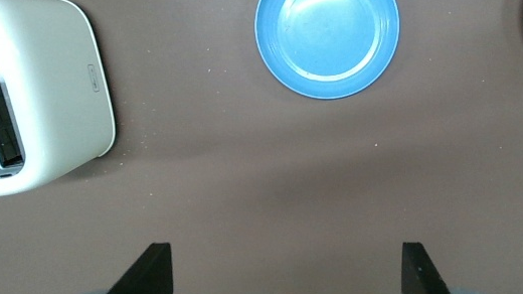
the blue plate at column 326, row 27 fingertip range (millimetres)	426
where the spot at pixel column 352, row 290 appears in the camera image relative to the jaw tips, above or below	below
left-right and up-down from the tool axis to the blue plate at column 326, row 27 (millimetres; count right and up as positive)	28, 134
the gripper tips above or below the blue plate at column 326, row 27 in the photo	below
